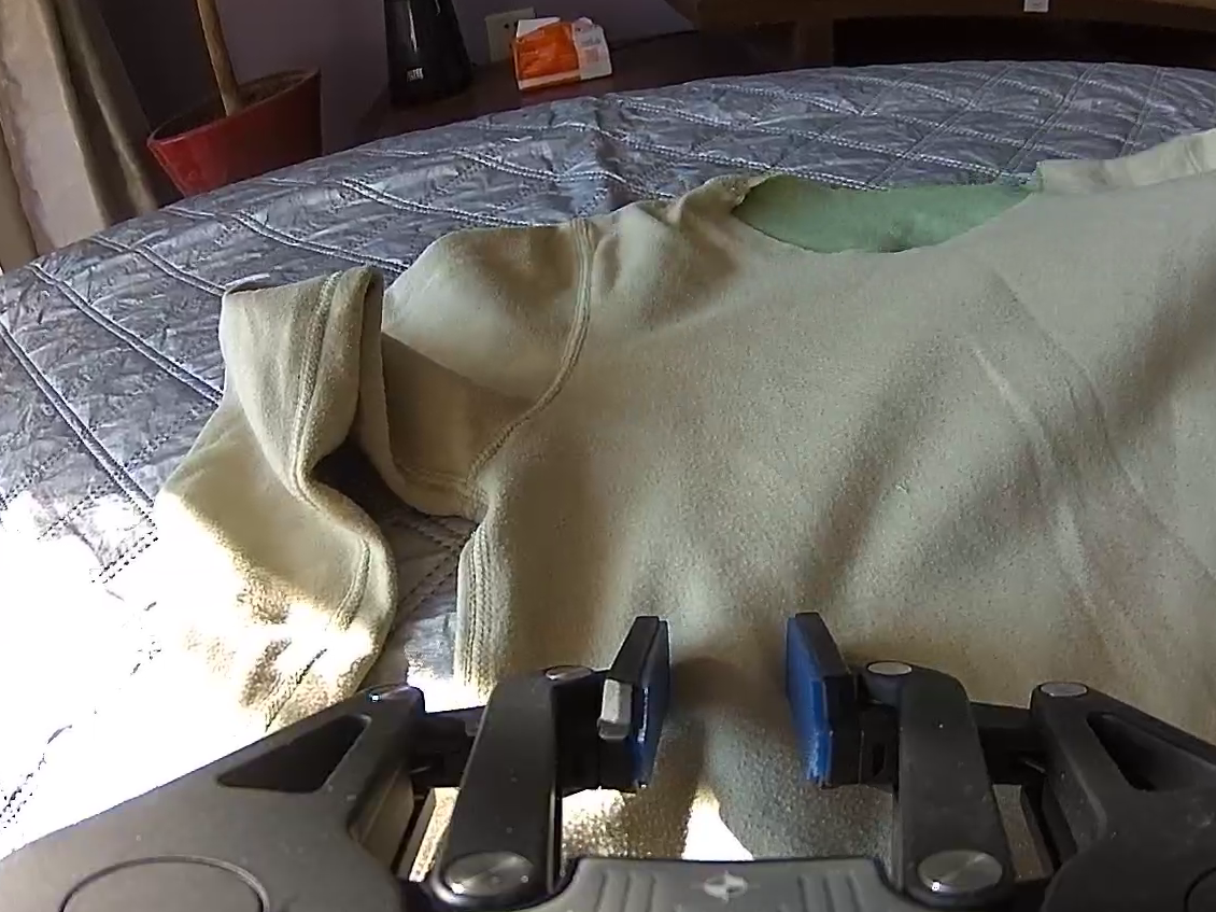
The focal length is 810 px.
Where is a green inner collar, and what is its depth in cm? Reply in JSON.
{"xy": [807, 213], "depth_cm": 32.2}
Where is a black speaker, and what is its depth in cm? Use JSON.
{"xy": [424, 43], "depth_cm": 97.3}
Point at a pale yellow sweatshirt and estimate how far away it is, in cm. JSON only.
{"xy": [1117, 436], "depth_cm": 20.5}
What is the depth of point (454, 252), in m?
0.288
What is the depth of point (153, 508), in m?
0.224
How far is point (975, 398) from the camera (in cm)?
21.9
